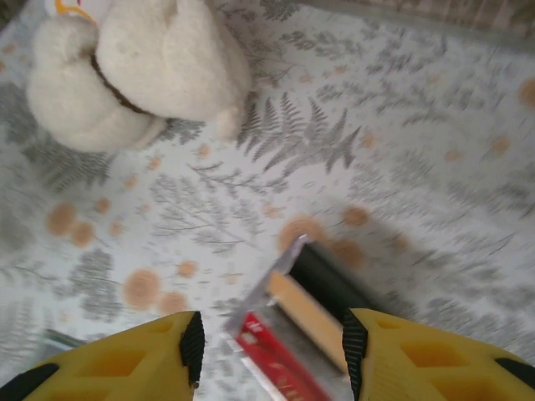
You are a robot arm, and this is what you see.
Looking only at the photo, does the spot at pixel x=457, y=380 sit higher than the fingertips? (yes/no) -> No
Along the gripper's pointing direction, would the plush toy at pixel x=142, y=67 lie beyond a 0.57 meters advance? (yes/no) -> No
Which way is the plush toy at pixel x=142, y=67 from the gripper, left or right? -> Left
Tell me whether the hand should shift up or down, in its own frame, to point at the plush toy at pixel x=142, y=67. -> Up
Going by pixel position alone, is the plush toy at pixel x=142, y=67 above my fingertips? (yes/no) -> Yes
